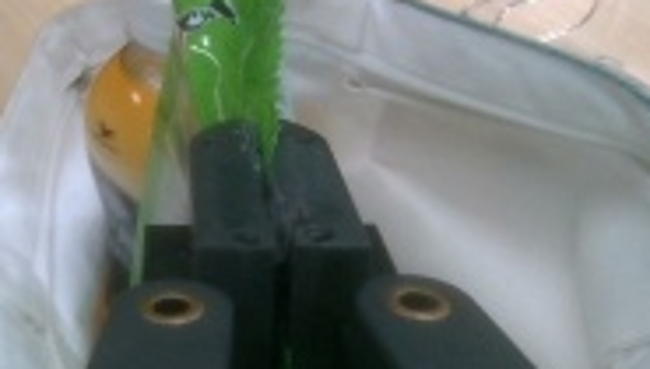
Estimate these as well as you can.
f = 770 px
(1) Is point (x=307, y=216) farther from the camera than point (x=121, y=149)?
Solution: No.
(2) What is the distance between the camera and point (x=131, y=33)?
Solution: About 19.6 cm.
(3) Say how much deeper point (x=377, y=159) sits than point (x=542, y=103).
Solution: About 11.2 cm.
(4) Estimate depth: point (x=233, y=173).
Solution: About 9.4 cm.
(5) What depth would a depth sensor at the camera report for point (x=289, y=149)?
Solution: About 10.2 cm.
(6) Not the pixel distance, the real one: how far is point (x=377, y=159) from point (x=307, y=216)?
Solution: About 27.4 cm.
